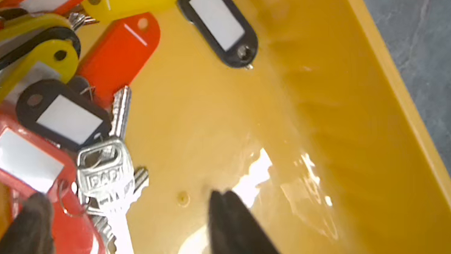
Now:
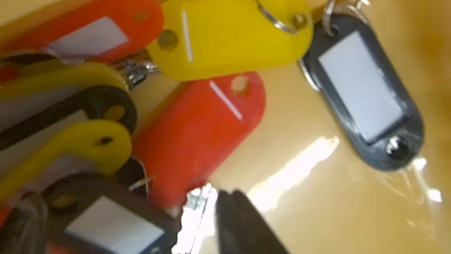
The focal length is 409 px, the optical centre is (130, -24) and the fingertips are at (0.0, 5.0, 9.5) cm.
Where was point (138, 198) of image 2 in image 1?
[85, 99]
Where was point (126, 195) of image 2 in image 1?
[77, 96]
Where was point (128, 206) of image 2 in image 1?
[78, 102]
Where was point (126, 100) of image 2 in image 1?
[72, 34]
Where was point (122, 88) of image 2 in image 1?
[69, 27]
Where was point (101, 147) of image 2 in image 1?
[59, 61]
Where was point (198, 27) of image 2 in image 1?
out of view
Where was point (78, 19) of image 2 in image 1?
out of view
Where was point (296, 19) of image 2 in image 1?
out of view
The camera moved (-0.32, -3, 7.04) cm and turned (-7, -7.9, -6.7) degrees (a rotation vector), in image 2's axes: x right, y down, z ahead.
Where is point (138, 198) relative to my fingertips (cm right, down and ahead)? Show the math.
Match in image 1: (85, 99)
Lens distortion: small
Corrected for the turn = (85, 99) rotated by (7, 7.9, 6.7) degrees = (131, 43)
Shift in y = 43 − 198 = -155 px
Pixels from centre = 43 − (-24) = 67 px
Depth = (focal length × move down − pixels from centre × move ahead) / shift = (409 × (-3) − 67 × 7.04) / (-155) = (-1227 − 471.68) / (-155) = -1698.68 / (-155) = 11.0 cm
Right of the camera ≈ 0.2 cm
Down from the camera ≈ 5.6 cm
From the fingertips = (right, down, depth) − fingertips = (0.2, 5.6, 11.0) − (0.0, 5.0, 9.5) = (0.2, 0.6, 1.5) cm
Would closing now pinch that exact spot? maybe
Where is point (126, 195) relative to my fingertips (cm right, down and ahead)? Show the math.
Match in image 1: (77, 96)
Lens distortion: small
Corrected for the turn = (77, 96) rotated by (7, 7.9, 6.7) degrees = (124, 39)
Shift in y = 39 − 195 = -156 px
Pixels from centre = 39 − (-24) = 63 px
Depth = (focal length × move down − pixels from centre × move ahead) / shift = (409 × (-3) − 63 × 7.04) / (-156) = (-1227 − 443.52) / (-156) = -1670.52 / (-156) = 10.7 cm
Right of the camera ≈ -0.1 cm
Down from the camera ≈ 5.3 cm
From the fingertips = (right, down, depth) − fingertips = (-0.1, 5.3, 10.7) − (0.0, 5.0, 9.5) = (-0.1, 0.3, 1.2) cm
Would closing now pinch that exact spot? maybe
